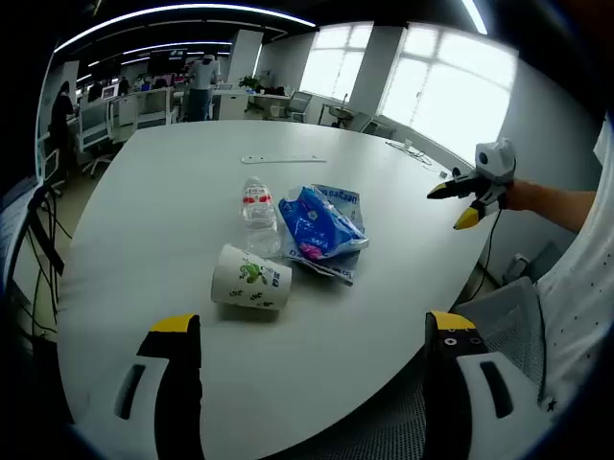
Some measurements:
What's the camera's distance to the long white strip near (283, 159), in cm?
59.9 centimetres

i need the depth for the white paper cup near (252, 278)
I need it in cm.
19.6 centimetres

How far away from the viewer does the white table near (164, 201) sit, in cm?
32.3 centimetres

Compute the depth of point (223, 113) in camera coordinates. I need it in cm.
251.8 centimetres

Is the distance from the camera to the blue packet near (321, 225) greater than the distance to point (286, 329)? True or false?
true

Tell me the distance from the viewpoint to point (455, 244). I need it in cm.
47.9 centimetres

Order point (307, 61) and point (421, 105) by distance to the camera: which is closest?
point (421, 105)

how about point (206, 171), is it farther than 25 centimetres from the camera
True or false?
true

